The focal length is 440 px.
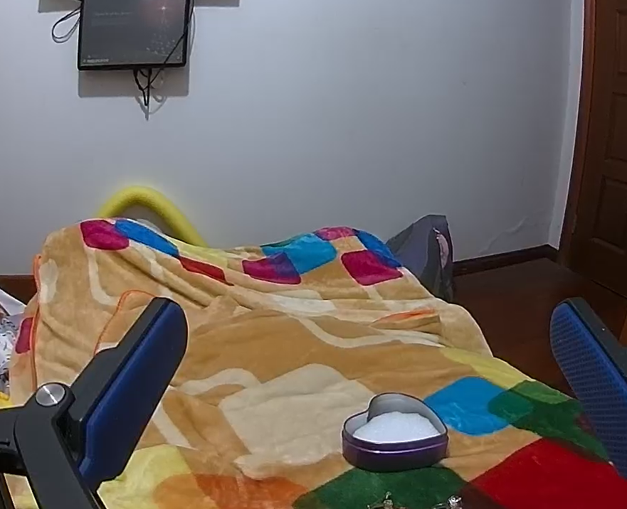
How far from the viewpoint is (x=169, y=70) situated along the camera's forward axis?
4.553 feet

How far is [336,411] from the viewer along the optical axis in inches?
18.78

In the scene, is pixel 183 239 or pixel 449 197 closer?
pixel 183 239

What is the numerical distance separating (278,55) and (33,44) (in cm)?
93.5

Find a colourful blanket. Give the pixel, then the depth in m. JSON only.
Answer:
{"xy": [255, 358], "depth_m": 0.538}

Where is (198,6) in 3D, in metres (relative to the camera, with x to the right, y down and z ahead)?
(-0.430, -0.847, 1.322)

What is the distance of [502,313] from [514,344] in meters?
0.24

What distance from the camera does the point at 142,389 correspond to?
9.4cm

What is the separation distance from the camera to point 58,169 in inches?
54.93

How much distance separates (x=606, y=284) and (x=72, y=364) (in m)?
2.22

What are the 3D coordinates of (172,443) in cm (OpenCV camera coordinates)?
(-14.4, 19.5, 39.8)

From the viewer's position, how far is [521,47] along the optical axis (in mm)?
1734

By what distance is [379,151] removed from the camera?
1.73m

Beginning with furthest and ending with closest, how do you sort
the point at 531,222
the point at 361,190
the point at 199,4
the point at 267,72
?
the point at 531,222 → the point at 361,190 → the point at 267,72 → the point at 199,4

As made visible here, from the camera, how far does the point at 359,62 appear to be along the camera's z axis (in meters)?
1.56

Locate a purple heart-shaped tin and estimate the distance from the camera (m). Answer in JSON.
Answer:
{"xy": [395, 433], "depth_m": 0.411}

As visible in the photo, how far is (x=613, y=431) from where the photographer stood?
73 mm

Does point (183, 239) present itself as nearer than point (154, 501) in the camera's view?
No

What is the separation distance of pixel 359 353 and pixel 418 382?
92 millimetres
